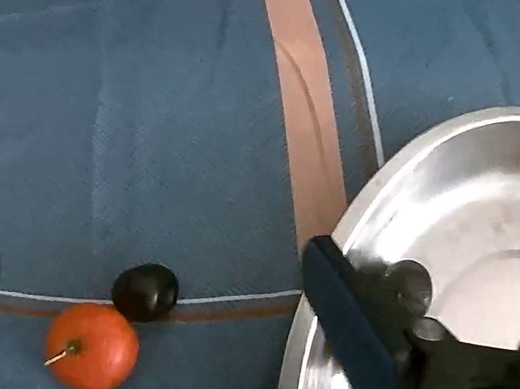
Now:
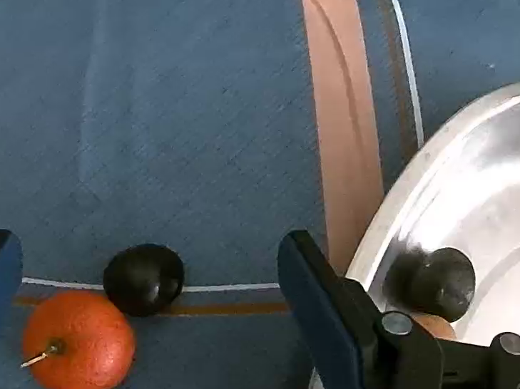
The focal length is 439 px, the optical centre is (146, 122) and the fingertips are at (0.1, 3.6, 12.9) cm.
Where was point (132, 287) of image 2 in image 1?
[136, 296]
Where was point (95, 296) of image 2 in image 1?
[105, 308]
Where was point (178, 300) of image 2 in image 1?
[175, 309]
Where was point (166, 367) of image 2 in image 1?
[167, 366]
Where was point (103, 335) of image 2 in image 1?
[111, 340]
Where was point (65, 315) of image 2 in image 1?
[79, 325]
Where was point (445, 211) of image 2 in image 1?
[404, 228]
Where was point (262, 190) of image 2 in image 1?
[243, 217]
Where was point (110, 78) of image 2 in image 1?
[115, 125]
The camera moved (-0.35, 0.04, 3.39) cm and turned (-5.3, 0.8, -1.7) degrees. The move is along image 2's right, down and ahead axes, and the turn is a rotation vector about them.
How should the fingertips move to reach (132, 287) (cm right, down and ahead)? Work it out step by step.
In image 1: (136, 296)
Lens distortion: too large to triangulate
Depth by eye ≈ 13.1 cm
Right of the camera ≈ -0.4 cm
Down from the camera ≈ 5.2 cm
From the fingertips = (right, down, depth) - fingertips = (-0.4, 5.2, 13.1) - (0.1, 3.6, 12.9) = (-0.5, 1.6, 0.2) cm
Between the fingers? maybe
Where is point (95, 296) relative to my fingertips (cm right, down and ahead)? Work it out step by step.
In image 1: (105, 308)
Lens distortion: too large to triangulate
Depth by eye ≈ 13.2 cm
Right of the camera ≈ -1.6 cm
Down from the camera ≈ 5.6 cm
From the fingertips = (right, down, depth) - fingertips = (-1.6, 5.6, 13.2) - (0.1, 3.6, 12.9) = (-1.7, 2.0, 0.3) cm
Between the fingers? no
